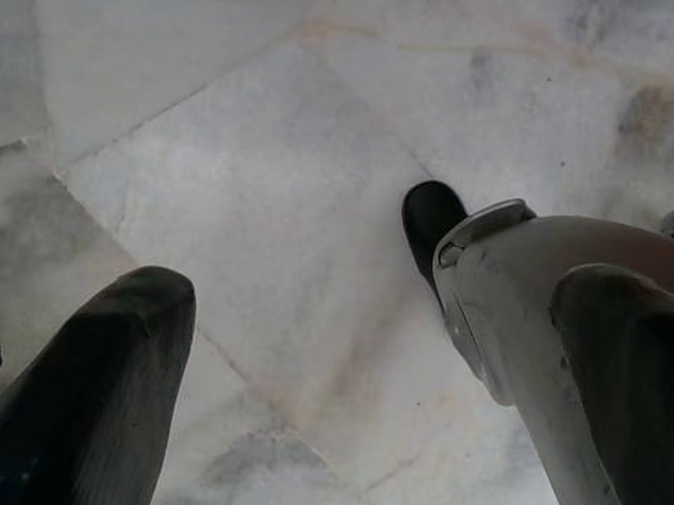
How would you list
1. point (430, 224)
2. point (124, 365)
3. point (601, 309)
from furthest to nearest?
point (430, 224)
point (601, 309)
point (124, 365)

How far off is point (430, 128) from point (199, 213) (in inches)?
10.93

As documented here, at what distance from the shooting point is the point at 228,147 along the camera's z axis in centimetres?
63.6

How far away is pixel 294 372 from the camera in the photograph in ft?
2.144

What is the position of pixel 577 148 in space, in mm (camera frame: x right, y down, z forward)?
(263, -113, 613)

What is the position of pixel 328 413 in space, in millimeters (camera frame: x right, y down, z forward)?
(-10, 189, 655)

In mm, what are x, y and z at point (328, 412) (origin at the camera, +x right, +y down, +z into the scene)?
(-10, 187, 655)

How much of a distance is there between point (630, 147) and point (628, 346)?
613mm

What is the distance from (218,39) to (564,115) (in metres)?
0.391

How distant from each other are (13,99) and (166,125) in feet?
0.623

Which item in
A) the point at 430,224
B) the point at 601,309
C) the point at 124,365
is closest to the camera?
the point at 124,365

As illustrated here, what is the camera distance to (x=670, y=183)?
2.003ft

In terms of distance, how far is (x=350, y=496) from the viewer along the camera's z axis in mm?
663

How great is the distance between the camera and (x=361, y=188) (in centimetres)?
63.0

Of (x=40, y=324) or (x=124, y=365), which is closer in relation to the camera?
(x=124, y=365)

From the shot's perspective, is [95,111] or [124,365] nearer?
[124,365]

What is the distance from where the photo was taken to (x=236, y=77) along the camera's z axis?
2.063ft

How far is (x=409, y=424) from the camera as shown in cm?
64.8

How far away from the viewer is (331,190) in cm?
63.2

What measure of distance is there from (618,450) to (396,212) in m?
0.553

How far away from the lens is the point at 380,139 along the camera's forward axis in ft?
2.047

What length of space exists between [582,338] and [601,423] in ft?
0.046

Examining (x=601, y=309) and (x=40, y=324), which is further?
(x=40, y=324)
